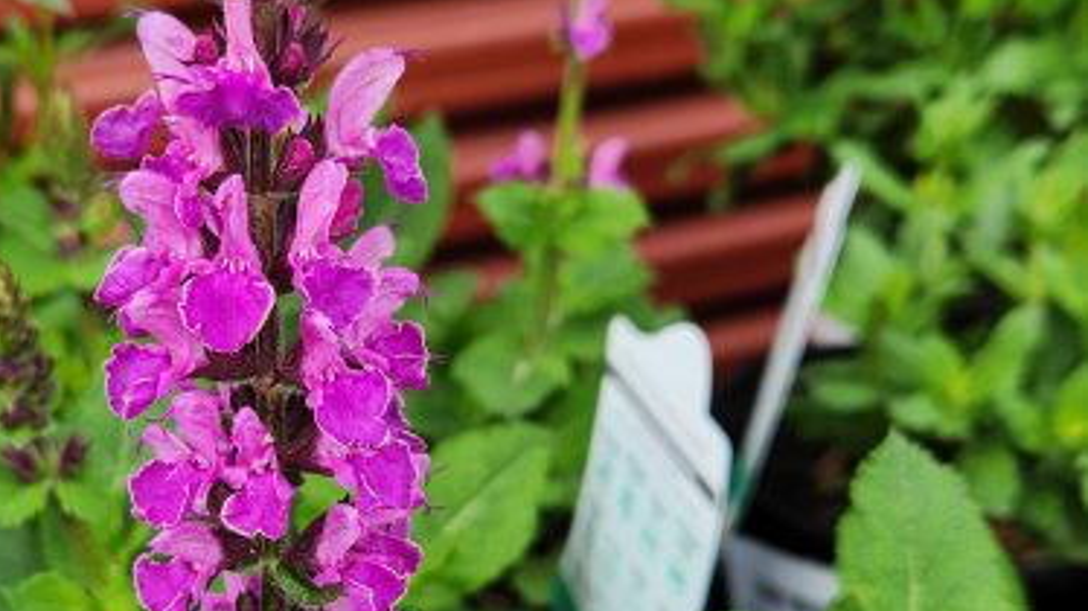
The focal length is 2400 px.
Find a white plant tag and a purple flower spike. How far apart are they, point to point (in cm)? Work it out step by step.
White plant tag: at (792, 333), depth ≈ 55.5 cm
Purple flower spike: at (272, 286), depth ≈ 34.0 cm
Offset in the image plane ≈ 11.7 cm
Depth offset = 55.5 - 34.0 = 21.5 cm
Straight-line distance = sqrt(offset in the image plane^2 + depth offset^2) = sqrt(11.7^2 + 21.5^2) = 24.5 cm
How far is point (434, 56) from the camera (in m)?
0.74
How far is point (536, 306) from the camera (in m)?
0.60
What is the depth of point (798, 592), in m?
0.63
